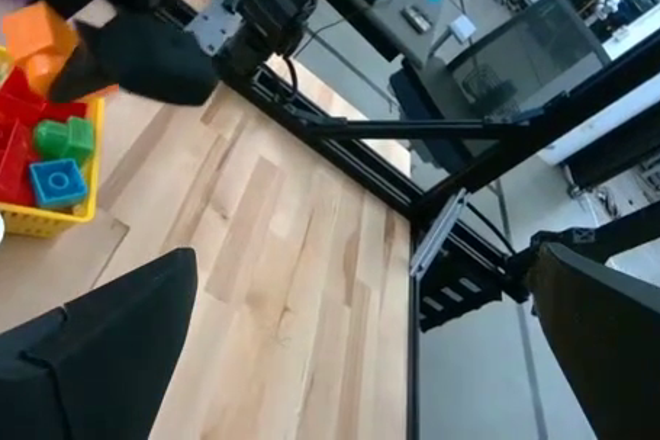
<question>How far forward until the jaws are level with the orange building block located at (41, 34) in metres?</question>
<answer>0.218</answer>
<question>Euclidean distance, fingertips → the blue building block located at (60, 186) in metres?</question>
<answer>0.313</answer>
<question>Quick one: lateral offset from the jaws to the orange building block located at (41, 34) in metres? Use signs: + is right.</question>
<answer>-0.191</answer>
